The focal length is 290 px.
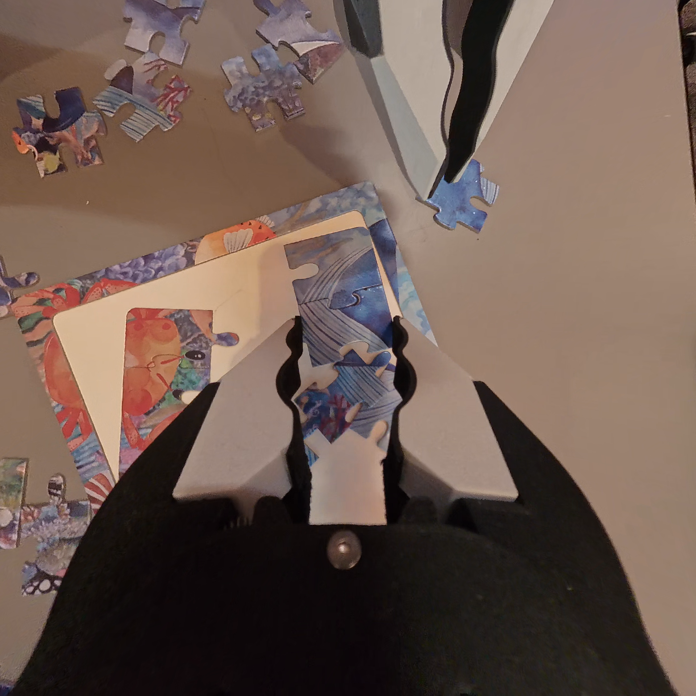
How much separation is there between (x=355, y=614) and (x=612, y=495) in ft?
0.761

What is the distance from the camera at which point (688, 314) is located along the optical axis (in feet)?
0.654

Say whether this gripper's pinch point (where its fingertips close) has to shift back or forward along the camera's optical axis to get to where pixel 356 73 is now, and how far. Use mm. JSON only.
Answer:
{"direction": "forward", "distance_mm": 33}

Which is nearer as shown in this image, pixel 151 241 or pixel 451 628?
pixel 451 628

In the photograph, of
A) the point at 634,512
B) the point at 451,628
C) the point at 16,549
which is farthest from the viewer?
the point at 634,512

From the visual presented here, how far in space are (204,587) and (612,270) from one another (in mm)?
265

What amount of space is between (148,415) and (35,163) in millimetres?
157

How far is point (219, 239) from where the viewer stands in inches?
6.85

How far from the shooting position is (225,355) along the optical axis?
0.564 feet

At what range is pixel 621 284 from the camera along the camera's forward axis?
19.6 centimetres

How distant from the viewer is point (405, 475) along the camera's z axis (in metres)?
0.073

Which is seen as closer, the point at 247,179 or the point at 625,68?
the point at 247,179

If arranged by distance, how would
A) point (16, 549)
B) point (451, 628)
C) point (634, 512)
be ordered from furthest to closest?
1. point (634, 512)
2. point (16, 549)
3. point (451, 628)

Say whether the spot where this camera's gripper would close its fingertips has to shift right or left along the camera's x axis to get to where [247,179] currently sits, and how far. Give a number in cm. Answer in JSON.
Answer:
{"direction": "left", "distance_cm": 6.1}

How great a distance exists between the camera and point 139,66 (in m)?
0.173

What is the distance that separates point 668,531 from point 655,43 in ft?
1.097

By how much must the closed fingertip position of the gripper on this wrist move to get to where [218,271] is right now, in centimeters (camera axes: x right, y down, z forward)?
(-7.7, -3.0, 2.1)

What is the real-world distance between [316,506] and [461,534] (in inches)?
5.54

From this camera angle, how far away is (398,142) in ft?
0.353

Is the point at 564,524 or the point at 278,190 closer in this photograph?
the point at 564,524

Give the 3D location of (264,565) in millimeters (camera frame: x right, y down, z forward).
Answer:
(-14, 35, 47)

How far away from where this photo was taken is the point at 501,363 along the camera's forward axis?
0.613ft

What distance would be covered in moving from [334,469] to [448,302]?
12.5cm

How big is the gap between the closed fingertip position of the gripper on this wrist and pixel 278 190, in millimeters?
96

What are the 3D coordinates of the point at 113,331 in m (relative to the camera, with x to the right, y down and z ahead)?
(-0.134, -0.009, 0.167)

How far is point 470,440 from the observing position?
73 millimetres

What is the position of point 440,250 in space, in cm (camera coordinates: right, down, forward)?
(5.9, -6.2, 18.6)
